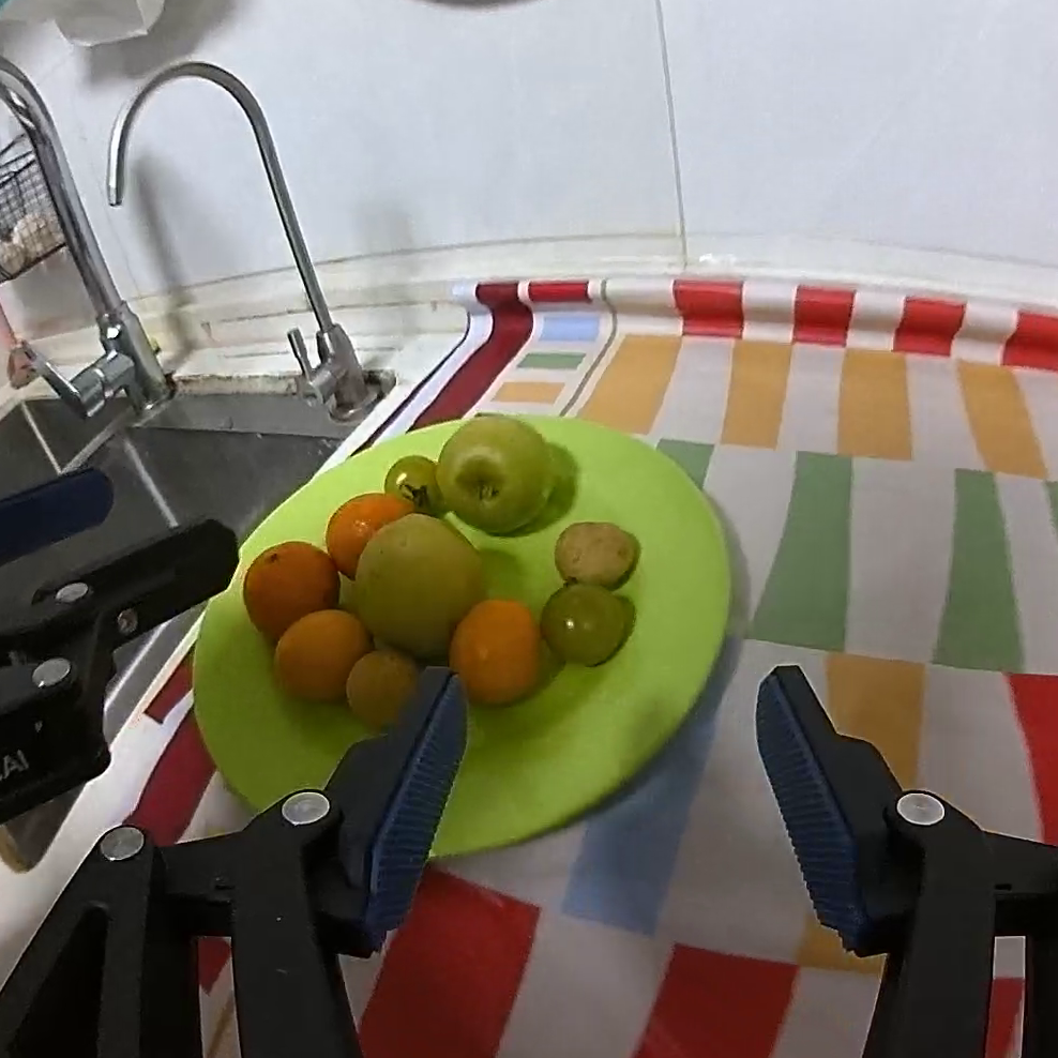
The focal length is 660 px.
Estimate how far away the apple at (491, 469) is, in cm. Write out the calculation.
True size ≈ 4.8 cm
Opposite edges: (452, 436), (540, 510)
Apparent size = √((540 - 452)² + (510 - 436)²) = 115 px
Depth = focal length · true size / apparent size = 660 · 4.8 / 115 = 27.5 cm
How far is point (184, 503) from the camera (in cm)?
39.0
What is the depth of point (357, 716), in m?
0.213
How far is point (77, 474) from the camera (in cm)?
14.9
